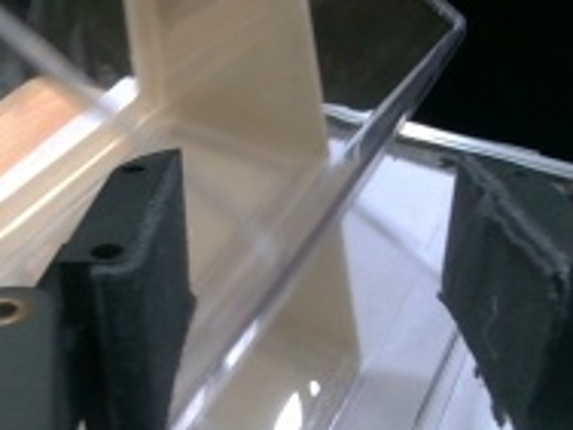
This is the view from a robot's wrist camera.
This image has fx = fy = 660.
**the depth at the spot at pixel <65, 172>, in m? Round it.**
~0.28 m

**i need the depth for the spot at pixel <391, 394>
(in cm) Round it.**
~35 cm

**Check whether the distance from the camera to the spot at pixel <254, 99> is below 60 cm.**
yes

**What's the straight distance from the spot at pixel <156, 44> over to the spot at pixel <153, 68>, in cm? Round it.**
~1 cm

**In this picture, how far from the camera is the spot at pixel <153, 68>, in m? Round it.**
~0.31 m

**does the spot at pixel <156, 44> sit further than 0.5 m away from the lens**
no

